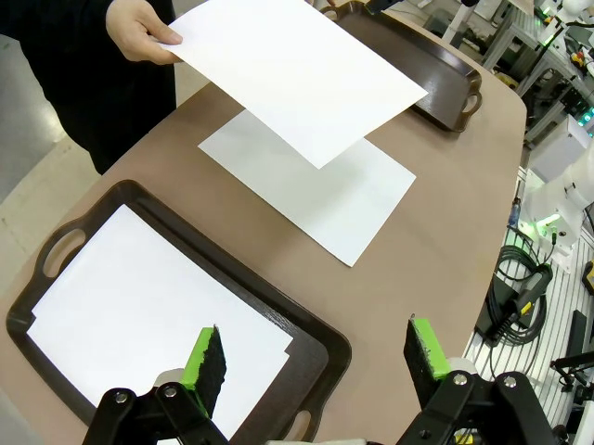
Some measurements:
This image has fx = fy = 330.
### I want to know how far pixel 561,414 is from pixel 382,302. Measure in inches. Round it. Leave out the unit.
28

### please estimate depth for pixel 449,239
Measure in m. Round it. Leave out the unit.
0.52

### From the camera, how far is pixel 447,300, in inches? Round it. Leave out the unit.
19

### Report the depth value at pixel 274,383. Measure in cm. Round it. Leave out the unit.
39

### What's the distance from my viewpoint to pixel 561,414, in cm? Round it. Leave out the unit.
60

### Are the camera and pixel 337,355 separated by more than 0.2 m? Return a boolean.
true

